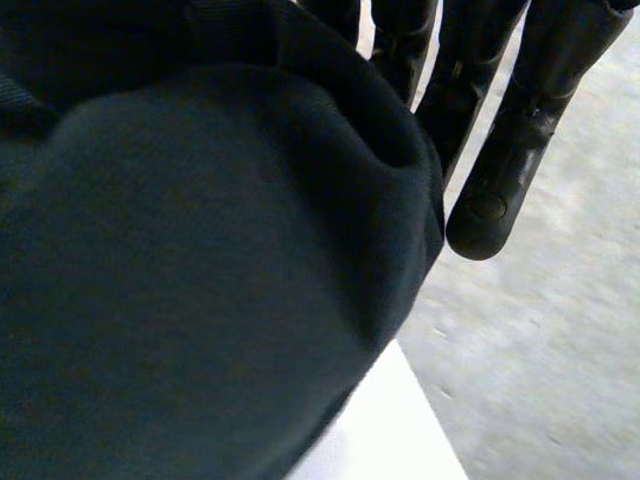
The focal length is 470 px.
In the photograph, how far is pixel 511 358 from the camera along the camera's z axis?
53.0 cm

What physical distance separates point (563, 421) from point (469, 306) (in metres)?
0.200

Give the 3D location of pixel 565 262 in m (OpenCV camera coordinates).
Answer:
(0.271, 0.025, 0.506)

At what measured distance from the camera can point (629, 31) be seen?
0.453 m

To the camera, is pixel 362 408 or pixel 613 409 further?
pixel 613 409

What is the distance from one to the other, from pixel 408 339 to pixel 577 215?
0.228 metres

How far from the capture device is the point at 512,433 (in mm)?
554

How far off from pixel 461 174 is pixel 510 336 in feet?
0.642

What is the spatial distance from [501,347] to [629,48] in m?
0.339

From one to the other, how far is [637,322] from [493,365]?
0.175 metres

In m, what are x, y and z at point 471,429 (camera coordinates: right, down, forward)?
(0.181, 0.227, 0.550)

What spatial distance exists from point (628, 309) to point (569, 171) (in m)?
0.183

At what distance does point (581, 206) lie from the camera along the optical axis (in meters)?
0.492

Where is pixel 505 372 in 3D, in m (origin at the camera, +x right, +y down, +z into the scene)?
(0.216, 0.154, 0.534)

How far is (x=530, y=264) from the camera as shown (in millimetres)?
505

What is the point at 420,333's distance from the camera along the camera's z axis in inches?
20.35

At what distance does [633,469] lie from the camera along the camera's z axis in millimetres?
576

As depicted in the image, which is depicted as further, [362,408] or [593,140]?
[593,140]

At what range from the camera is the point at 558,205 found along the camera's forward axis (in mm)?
491

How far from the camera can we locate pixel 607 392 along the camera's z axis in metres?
0.547
